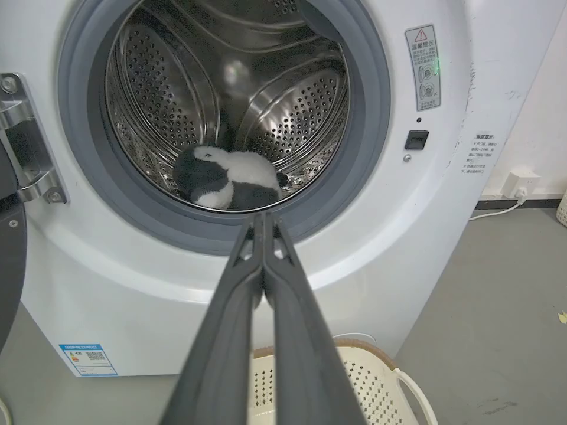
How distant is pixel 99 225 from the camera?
345mm

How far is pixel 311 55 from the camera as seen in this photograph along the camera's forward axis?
611 millimetres

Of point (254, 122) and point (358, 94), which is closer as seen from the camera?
point (358, 94)

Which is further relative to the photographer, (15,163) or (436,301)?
(436,301)

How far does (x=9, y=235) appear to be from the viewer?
0.858ft

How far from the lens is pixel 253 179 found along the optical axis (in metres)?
0.524

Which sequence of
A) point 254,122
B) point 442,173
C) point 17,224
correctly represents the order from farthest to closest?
point 254,122 > point 442,173 > point 17,224

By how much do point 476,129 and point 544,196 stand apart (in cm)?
112.3

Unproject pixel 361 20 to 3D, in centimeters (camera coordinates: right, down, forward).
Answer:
(6.9, -17.0, 25.0)

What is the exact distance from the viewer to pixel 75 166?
30.0 cm

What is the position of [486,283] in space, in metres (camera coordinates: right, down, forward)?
(0.555, 0.196, 0.808)

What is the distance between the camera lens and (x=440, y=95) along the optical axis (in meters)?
0.300

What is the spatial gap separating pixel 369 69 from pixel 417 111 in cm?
7.4

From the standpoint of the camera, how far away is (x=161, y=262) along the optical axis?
39.0 centimetres

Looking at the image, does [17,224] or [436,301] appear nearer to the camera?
[17,224]

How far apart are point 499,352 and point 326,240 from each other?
1.821 feet

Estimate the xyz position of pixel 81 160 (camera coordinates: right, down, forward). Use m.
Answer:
(-0.218, -0.056, 0.294)

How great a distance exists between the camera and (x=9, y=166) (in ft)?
0.834

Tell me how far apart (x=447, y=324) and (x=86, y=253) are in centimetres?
75.5

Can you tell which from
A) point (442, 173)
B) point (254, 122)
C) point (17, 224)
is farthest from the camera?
point (254, 122)

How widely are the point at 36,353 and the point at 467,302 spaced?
1.001 m

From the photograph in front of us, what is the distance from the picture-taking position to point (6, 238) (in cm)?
26.0
